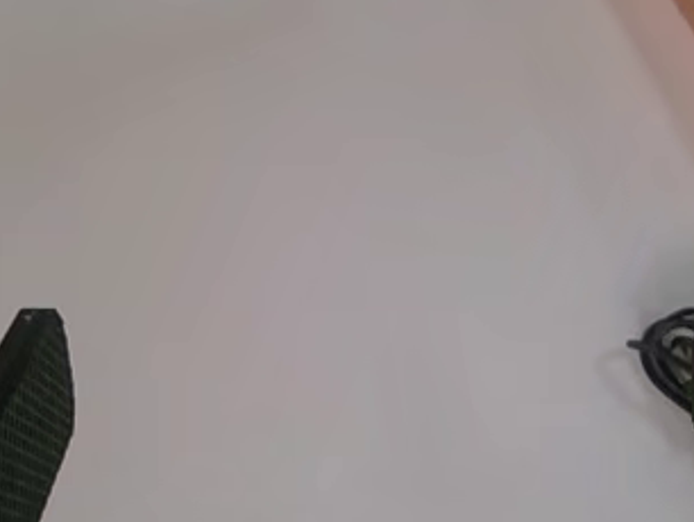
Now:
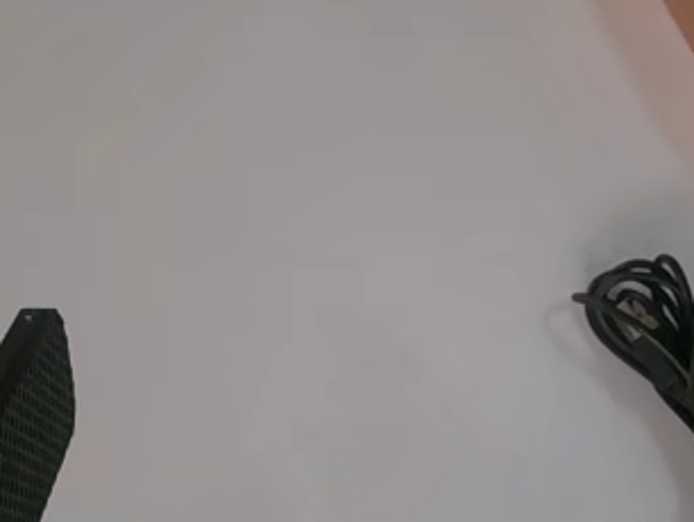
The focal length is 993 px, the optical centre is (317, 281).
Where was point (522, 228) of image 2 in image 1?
[575, 276]
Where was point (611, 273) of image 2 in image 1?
[664, 321]
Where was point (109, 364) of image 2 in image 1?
[183, 402]
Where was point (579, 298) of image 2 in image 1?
[634, 345]
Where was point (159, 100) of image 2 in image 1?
[230, 157]
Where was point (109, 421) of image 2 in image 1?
[182, 455]
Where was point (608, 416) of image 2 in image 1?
[662, 457]
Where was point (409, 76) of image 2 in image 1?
[465, 132]
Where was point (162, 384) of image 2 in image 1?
[231, 422]
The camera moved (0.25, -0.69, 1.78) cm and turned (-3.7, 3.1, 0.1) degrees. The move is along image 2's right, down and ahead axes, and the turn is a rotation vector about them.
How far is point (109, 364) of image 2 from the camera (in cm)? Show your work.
Match in image 1: (183, 402)
Lens distortion: small
With the camera's turn undone = (183, 402) rotated by (3.7, -3.1, -0.1) degrees = (129, 338)
Disparity in y = 338 - 364 = -26 px
Pixels from centre = 338 - 281 = 57 px
Depth = (focal length * move down - pixels from centre * move ahead) / disparity = (993 * (-0.69) - 57 * 1.78) / (-26) = (-685.17 - 101.46) / (-26) = -786.63 / (-26) = 30.3 cm
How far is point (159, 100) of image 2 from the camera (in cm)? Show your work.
Match in image 1: (230, 157)
Lens distortion: small
With the camera's turn undone = (230, 157) rotated by (3.7, -3.1, -0.1) degrees = (174, 90)
Disparity in x = 174 - 159 = 15 px
Pixels from centre = 174 - 317 = -143 px
Depth = (focal length * move right - pixels from centre * move ahead) / disparity = (993 * 0.25 - (-143) * 1.78) / 15 = (248.25 - (-254.54)) / 15 = 502.79 / 15 = 33.5 cm
